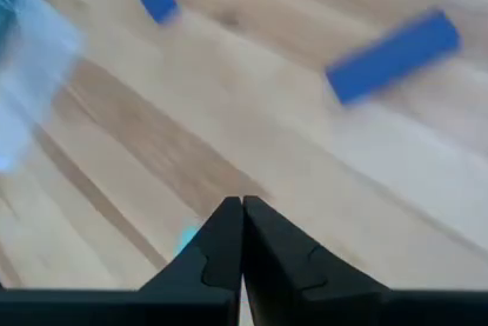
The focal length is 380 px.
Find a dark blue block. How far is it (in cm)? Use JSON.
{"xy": [427, 39], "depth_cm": 22.7}
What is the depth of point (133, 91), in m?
0.35
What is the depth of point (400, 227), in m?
0.22
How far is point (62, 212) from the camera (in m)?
0.36
